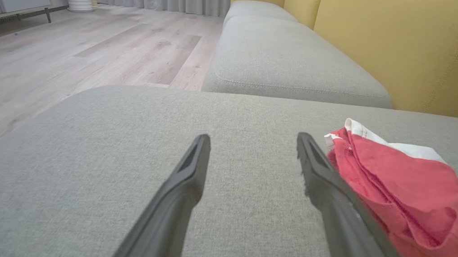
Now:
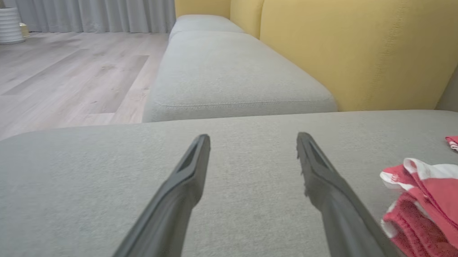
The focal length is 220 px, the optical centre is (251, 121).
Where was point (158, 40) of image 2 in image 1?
[210, 22]
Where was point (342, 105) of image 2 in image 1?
[397, 105]
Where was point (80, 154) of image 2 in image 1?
[162, 107]
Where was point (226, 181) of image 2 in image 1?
[292, 149]
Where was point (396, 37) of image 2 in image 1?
out of view
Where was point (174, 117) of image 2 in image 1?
[232, 92]
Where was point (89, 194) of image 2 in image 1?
[174, 139]
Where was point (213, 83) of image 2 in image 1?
[271, 65]
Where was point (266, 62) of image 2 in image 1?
[322, 53]
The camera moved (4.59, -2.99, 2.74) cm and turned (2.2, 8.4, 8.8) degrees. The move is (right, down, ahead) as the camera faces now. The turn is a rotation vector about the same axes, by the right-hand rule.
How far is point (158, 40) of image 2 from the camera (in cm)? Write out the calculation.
Match in image 1: (210, 22)
Lens distortion: small
With the camera's turn undone = (210, 22) rotated by (-2.2, -8.4, -8.8) degrees = (162, 38)
Shift in x = 162 - 158 = 4 px, too small to triangulate
Depth by eye ≈ 287.7 cm
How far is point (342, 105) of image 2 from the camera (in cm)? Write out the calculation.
Match in image 1: (397, 105)
Lens distortion: small
With the camera's turn undone = (397, 105) rotated by (-2.2, -8.4, -8.8) degrees = (351, 96)
Shift in x = 351 - 342 = 9 px, too small to triangulate
Depth by eye ≈ 71.7 cm
